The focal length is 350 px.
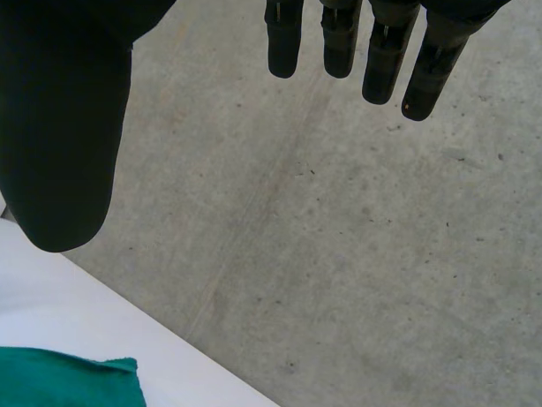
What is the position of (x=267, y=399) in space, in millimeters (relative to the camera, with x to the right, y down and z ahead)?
(-6, 372, 661)

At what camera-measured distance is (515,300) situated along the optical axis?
0.585 metres

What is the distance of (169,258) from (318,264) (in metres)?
0.317

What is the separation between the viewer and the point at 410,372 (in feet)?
2.010

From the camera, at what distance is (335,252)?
0.665 m

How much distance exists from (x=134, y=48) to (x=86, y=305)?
1.937ft

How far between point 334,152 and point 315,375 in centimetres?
42.6

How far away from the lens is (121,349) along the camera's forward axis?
0.591m

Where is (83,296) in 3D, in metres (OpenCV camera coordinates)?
(-0.372, 0.184, 0.689)

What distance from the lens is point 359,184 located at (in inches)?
26.27

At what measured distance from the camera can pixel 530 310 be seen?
579 millimetres

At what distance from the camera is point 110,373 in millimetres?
468

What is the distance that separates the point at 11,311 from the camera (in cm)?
54.8

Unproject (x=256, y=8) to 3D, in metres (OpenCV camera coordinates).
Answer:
(-0.032, -0.431, 0.756)

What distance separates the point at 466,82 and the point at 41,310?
855 mm

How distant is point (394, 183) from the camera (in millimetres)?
652

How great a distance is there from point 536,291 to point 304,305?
1.294 ft

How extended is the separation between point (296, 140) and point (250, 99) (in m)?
0.139
